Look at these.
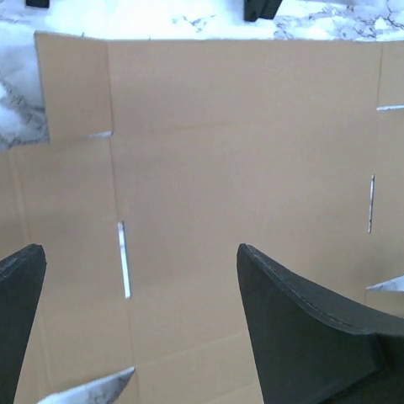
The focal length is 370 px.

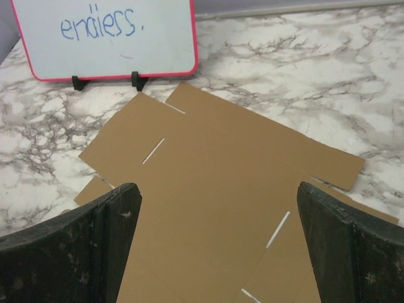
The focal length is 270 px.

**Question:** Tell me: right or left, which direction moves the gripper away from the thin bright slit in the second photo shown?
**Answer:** Left.

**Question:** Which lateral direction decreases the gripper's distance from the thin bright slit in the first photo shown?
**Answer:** Left.

